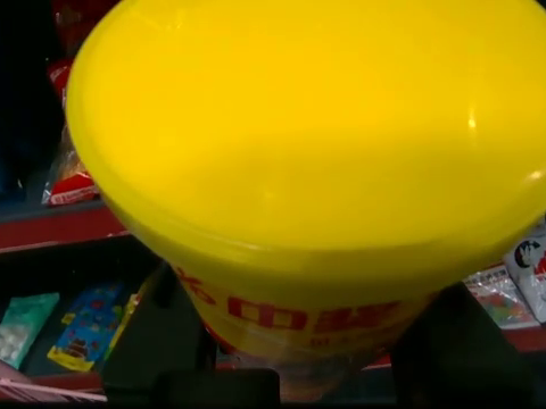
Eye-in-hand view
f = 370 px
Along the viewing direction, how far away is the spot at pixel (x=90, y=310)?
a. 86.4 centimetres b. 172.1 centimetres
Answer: a. 86.4 centimetres
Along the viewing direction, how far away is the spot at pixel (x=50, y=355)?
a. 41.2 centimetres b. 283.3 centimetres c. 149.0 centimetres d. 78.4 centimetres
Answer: d. 78.4 centimetres
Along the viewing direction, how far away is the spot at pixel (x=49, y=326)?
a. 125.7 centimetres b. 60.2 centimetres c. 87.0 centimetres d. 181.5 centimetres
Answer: c. 87.0 centimetres
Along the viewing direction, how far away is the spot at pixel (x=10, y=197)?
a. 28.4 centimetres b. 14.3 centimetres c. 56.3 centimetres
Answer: c. 56.3 centimetres
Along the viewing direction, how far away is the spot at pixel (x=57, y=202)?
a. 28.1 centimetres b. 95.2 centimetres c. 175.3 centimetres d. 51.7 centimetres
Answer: d. 51.7 centimetres
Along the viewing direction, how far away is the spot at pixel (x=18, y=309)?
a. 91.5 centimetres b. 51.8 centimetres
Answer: a. 91.5 centimetres
